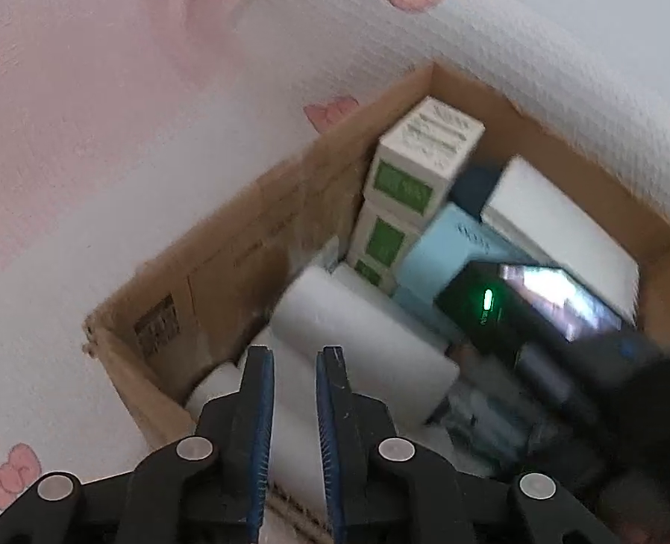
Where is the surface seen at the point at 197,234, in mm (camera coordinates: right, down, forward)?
(-55, -15, 177)

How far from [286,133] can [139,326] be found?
34.9 cm

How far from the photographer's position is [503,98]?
0.309m

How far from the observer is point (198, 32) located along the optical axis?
0.420m

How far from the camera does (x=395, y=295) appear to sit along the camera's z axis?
0.337 meters

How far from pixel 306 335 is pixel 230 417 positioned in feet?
0.516

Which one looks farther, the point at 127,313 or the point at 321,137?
the point at 321,137

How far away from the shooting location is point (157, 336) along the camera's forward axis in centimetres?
18.3

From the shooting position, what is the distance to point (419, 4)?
1.016 feet

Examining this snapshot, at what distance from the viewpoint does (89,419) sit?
294 millimetres

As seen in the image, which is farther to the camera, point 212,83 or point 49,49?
point 212,83

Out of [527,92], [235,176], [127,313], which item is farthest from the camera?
[235,176]

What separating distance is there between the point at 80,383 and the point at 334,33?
1.173 ft

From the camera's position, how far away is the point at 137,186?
420 mm

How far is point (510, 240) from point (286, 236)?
0.482 ft

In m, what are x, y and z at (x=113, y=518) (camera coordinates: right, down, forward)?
(-0.038, 0.044, 0.065)

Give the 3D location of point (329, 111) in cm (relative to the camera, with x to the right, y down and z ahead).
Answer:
(-0.4, -15.4, 42.4)

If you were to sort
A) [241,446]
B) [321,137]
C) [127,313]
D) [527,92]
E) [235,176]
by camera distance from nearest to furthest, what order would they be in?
1. [241,446]
2. [127,313]
3. [321,137]
4. [527,92]
5. [235,176]

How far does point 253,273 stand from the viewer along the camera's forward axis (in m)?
0.233

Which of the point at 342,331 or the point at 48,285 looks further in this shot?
the point at 48,285

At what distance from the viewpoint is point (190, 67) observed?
1.495ft

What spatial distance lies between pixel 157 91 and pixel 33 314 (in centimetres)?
27.4

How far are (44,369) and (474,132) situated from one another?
373 millimetres
